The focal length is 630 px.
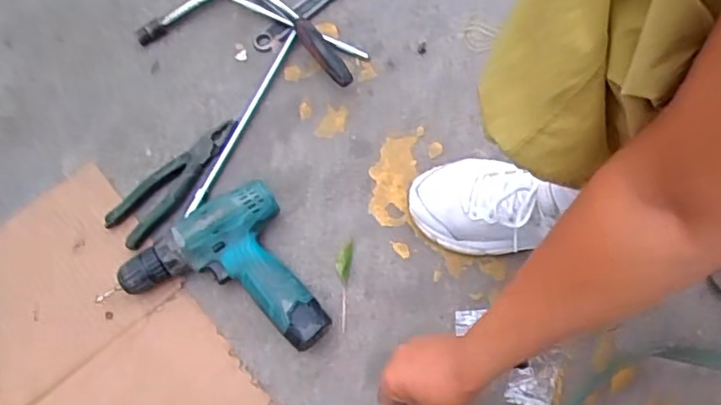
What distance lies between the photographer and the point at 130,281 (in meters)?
0.67

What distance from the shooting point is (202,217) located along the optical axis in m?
0.68

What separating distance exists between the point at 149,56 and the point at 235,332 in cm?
37.0

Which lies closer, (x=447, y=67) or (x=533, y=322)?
(x=533, y=322)

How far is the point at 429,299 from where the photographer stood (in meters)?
0.69

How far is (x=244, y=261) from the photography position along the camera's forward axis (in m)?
0.67

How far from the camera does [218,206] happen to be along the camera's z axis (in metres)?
0.68

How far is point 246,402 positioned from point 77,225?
11.08 inches

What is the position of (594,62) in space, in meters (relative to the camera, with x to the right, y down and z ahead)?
(0.128, -0.076, 0.346)

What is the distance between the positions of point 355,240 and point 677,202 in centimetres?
41.9

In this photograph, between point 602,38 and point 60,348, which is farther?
point 60,348

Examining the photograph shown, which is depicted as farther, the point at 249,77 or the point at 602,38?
the point at 249,77

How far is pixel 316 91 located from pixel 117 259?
0.30 metres

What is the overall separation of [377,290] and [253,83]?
30.1cm

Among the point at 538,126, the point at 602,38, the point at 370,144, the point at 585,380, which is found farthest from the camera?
the point at 370,144

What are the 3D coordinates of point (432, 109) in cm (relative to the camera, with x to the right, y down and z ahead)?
(8.7, -11.3, 76.5)

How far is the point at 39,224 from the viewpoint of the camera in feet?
2.39

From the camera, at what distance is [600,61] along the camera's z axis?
0.34 metres

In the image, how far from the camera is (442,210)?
67.2 cm

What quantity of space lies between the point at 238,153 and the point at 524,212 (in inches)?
13.60

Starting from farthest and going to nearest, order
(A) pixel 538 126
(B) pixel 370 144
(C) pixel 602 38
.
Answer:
(B) pixel 370 144 > (A) pixel 538 126 > (C) pixel 602 38

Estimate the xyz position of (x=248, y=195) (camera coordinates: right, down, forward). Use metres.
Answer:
(-0.121, -0.008, 0.686)

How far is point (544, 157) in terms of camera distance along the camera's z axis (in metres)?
0.42
